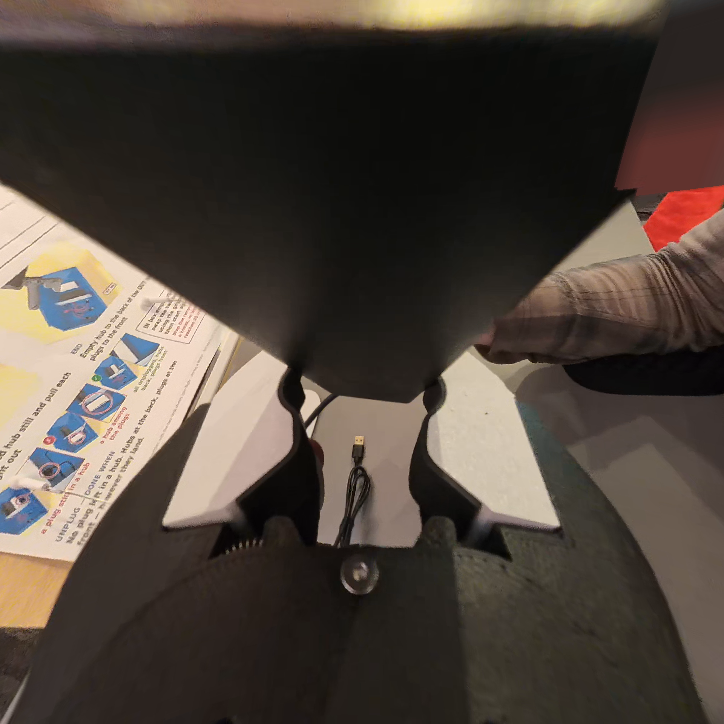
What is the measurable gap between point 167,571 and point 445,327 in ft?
0.222

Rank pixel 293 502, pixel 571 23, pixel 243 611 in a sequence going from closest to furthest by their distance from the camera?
pixel 571 23 < pixel 243 611 < pixel 293 502

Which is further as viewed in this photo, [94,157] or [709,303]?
[709,303]

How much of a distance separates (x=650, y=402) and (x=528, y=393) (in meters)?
0.131

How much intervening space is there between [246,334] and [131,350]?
0.289 metres

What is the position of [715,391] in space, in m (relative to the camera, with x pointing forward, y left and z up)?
(0.350, -0.408, -0.035)

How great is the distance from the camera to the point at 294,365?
95 millimetres

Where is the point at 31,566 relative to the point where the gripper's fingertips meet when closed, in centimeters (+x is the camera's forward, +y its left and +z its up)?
(6.2, 22.4, -14.9)

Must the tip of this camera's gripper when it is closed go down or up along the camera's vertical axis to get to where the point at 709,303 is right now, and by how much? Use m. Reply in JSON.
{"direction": "up", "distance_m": 0.048}

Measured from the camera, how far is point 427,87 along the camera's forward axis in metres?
0.026

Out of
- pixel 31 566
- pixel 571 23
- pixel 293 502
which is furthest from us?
pixel 31 566

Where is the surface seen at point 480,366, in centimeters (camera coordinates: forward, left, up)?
(10.3, -4.0, -0.1)

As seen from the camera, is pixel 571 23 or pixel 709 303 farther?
pixel 709 303

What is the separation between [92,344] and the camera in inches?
10.85

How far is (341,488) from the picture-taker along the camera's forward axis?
387mm

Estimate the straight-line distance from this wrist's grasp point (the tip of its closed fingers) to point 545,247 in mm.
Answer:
104

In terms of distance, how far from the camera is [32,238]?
0.938ft

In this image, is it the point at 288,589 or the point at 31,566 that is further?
the point at 31,566

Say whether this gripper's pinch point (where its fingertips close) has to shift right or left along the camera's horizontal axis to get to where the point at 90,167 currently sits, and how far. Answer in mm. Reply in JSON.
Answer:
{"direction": "left", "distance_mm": 31}

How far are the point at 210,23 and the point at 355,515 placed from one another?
39.3 cm

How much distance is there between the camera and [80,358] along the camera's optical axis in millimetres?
266

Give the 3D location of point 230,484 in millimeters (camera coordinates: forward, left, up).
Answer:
(67, 29, -27)

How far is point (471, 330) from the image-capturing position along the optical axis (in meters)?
0.064

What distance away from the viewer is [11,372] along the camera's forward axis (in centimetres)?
23.9

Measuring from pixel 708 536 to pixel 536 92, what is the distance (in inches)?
17.70

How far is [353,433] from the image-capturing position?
16.79 inches

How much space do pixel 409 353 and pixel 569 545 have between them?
0.162ft
